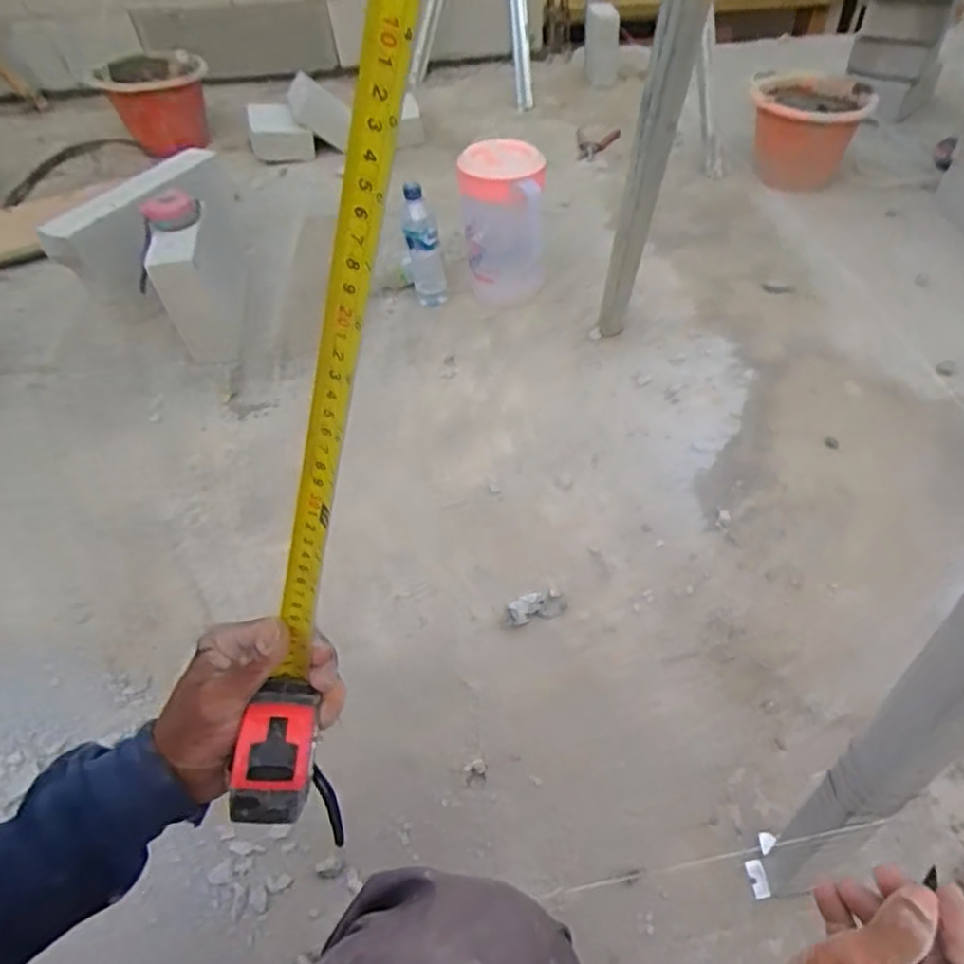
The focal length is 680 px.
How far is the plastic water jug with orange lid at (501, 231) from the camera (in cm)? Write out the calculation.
Opposite edges: (501, 138), (501, 304)
True size ≈ 31.2 cm
Apparent size = 304 - 138 = 166 px
Distance = focal length * true size / apparent size = 680 * 31.2 / 166 = 127.8 cm
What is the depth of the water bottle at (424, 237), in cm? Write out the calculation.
Opposite edges: (411, 182), (431, 307)
True size ≈ 23.6 cm
Apparent size = sqrt((431 - 411)^2 + (307 - 182)^2) = 127 px
Distance = focal length * true size / apparent size = 680 * 23.6 / 127 = 126.4 cm
